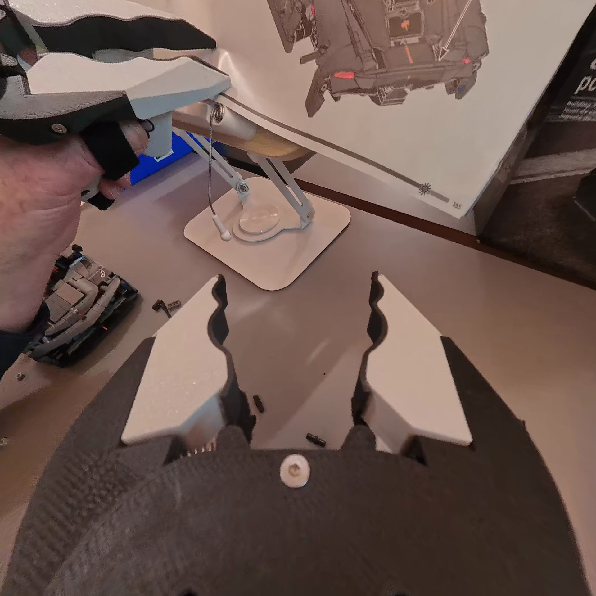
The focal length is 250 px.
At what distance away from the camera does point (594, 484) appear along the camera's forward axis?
16.3 cm

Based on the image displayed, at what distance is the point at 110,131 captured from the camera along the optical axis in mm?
145

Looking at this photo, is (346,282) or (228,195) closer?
(346,282)

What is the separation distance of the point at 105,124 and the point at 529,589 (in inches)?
8.86

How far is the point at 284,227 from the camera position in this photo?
0.348 m

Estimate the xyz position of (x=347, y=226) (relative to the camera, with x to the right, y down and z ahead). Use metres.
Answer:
(0.067, -0.096, 0.337)

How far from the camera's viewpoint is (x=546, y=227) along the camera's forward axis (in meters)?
0.227

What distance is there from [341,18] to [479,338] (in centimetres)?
24.8

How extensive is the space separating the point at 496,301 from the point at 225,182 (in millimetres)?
447

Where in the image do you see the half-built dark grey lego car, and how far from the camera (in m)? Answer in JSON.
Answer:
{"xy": [80, 309], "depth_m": 0.287}

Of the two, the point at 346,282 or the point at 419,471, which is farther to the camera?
the point at 346,282

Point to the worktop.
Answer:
(435,322)

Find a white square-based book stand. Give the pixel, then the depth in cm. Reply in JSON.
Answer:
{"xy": [274, 251], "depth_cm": 33.3}

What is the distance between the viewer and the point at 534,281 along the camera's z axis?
24.6cm

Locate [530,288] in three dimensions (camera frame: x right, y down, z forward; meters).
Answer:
(0.226, -0.009, 0.243)

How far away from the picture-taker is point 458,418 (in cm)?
6.3

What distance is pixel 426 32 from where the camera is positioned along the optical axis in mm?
113

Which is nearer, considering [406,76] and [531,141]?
[406,76]

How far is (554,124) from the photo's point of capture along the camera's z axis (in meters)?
0.180

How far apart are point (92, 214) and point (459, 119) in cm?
60.8
